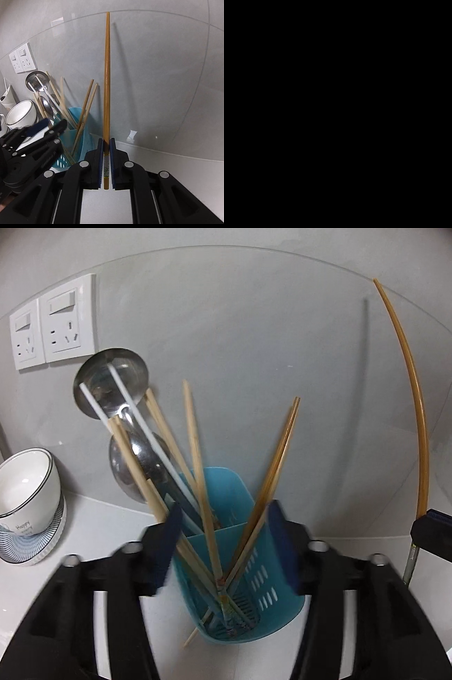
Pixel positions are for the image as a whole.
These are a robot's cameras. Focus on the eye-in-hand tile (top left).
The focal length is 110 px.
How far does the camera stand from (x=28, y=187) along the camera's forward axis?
0.04 m

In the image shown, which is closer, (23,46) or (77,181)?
(77,181)

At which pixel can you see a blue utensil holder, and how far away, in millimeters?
[66,160], 239 millimeters

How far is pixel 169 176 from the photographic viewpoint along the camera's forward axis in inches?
2.45

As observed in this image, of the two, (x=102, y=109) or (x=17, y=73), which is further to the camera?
(x=17, y=73)

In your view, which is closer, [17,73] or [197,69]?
[197,69]

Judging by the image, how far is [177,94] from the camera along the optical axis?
17.6 centimetres

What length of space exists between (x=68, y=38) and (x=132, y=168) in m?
0.23

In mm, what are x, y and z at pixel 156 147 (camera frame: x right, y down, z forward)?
(129, 102, 303)

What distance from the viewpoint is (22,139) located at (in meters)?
0.14

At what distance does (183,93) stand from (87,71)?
0.18m

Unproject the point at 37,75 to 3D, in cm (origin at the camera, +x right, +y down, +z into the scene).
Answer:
(-17.9, -9.0, 22.2)

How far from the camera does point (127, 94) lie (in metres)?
0.22

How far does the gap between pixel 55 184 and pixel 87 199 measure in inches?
9.63

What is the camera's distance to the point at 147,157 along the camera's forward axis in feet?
1.00

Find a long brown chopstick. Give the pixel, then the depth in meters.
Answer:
[106,76], 0.122 meters

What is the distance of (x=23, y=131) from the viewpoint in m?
0.14

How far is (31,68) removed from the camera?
258 mm

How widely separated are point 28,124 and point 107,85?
40.6 centimetres
